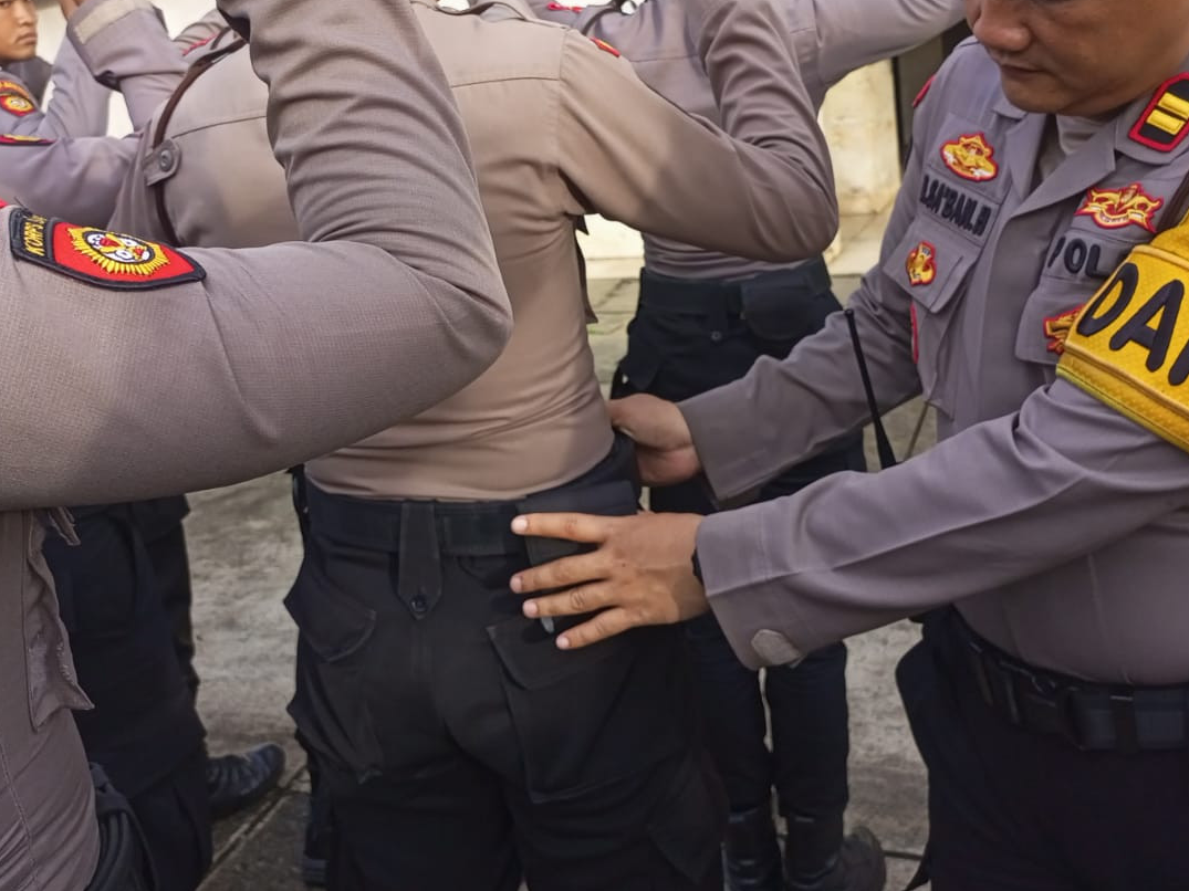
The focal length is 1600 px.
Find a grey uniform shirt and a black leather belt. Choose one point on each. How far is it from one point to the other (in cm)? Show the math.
Grey uniform shirt: pixel (533, 205), depth: about 156.2 cm
Black leather belt: pixel (1158, 705), depth: about 139.4 cm
Offset in the image plane: about 70.1 cm
Depth offset = 156.2 - 139.4 = 16.8 cm
Straight-line distance = sqrt(offset in the image plane^2 + depth offset^2) = sqrt(70.1^2 + 16.8^2) = 72.1 cm
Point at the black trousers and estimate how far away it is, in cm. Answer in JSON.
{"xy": [733, 693], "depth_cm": 243.8}
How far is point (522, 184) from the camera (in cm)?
154.9
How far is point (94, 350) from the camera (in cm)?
93.8
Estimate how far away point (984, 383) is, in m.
1.498
